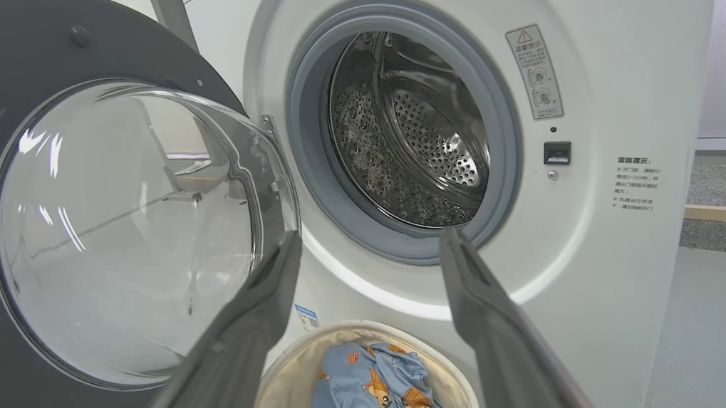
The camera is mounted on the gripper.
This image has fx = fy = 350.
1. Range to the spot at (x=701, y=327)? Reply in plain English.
The camera's distance to the spot at (x=701, y=327) comes out to 0.644 m.
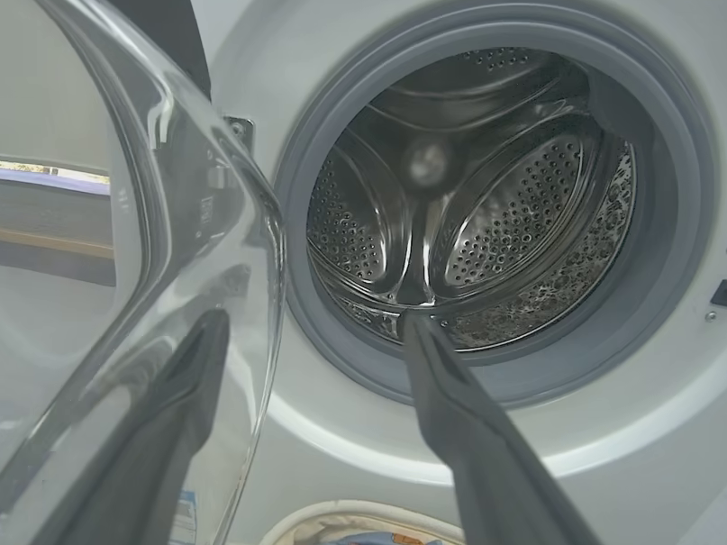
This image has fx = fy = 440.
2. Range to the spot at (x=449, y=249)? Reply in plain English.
The camera's distance to the spot at (x=449, y=249) comes out to 0.760 m.
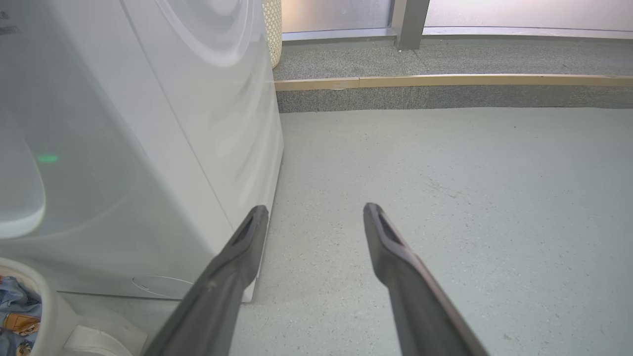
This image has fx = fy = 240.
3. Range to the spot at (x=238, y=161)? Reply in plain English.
The camera's distance to the spot at (x=238, y=161) comes out to 0.351 m.
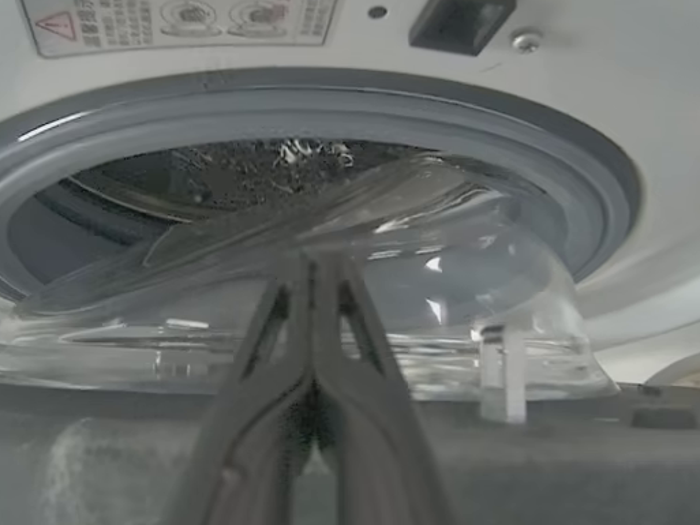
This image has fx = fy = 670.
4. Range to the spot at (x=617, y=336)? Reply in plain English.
The camera's distance to the spot at (x=617, y=336) comes out to 0.445 m.
